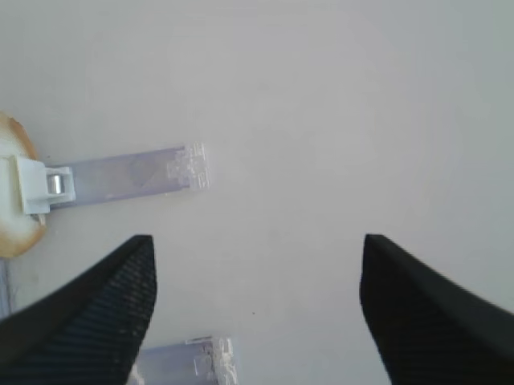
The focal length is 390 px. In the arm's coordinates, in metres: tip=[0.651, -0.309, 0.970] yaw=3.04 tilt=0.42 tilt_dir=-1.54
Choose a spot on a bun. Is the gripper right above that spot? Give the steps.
Bun: at (22, 230)
Where the gripper would land: (269, 220)
Error right in the picture ~ -0.162 m
Error up in the picture ~ -0.004 m
Picture right, in the arm's axes = (cos(yaw), sin(yaw)) = (cos(3.04), sin(3.04)) = (-0.995, 0.101)
Picture up, in the arm's axes = (-sin(yaw), cos(yaw)) = (-0.101, -0.995)
Move = error right * picture right + error up * picture up = -0.162 * (-0.995, 0.101) + (-0.004) * (-0.101, -0.995) = (0.162, -0.012) m
Goal = tip + move = (0.651, -0.309) + (0.162, -0.012) = (0.813, -0.321) m
Length of the move = sqrt(0.162**2 + (-0.012)**2) = 0.162 m
Lined up (within 0.02 m)? 0.162 >= 0.02, so no
